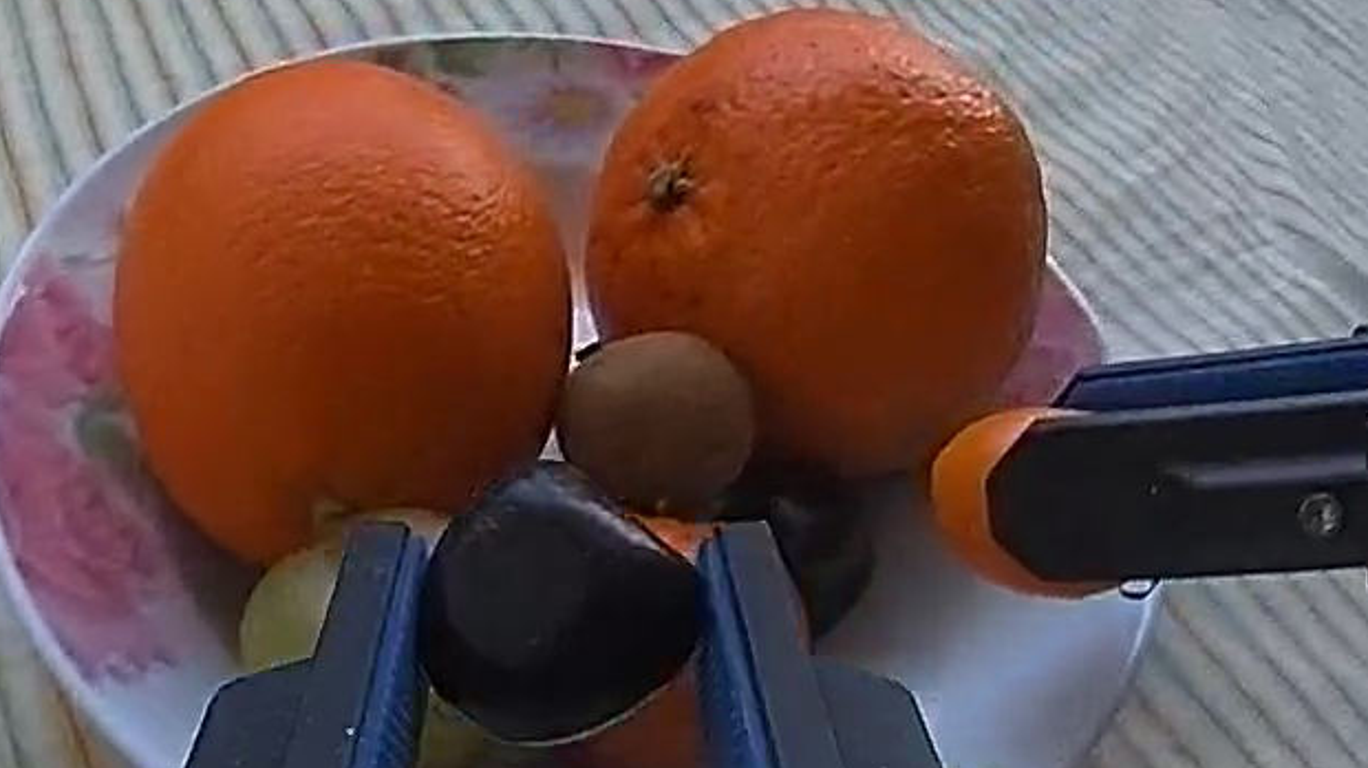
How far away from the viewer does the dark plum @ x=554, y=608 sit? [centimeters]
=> about 10.6cm
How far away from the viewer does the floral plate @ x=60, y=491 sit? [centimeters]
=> about 16.7cm
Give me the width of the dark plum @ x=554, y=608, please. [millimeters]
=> about 22mm
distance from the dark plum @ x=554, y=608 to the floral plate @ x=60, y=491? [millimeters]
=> about 90mm
